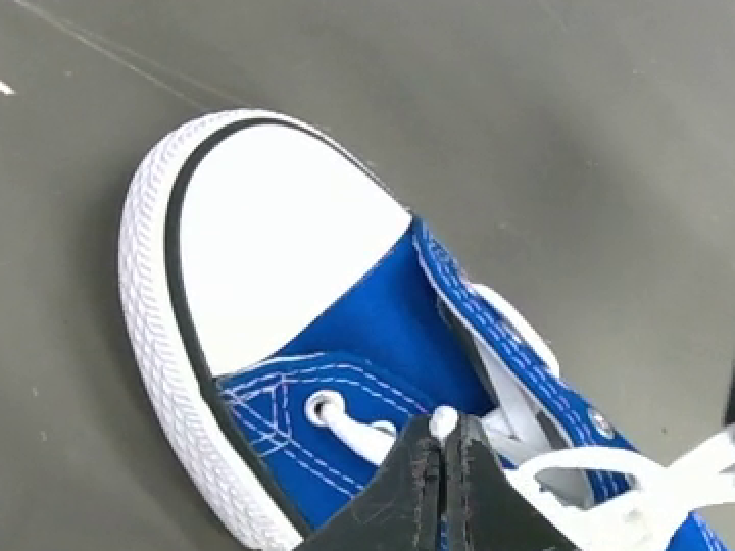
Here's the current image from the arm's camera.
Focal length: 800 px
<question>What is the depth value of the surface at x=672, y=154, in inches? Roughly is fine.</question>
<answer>13 in</answer>
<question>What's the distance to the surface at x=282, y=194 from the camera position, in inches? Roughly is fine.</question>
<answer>8 in</answer>
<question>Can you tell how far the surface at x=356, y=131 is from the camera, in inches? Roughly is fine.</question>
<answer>10 in</answer>
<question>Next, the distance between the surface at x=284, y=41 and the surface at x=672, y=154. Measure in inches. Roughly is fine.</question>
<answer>7 in</answer>
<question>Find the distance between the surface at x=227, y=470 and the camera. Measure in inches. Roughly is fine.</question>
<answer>7 in</answer>
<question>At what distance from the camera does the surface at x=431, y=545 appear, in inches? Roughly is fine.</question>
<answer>3 in</answer>
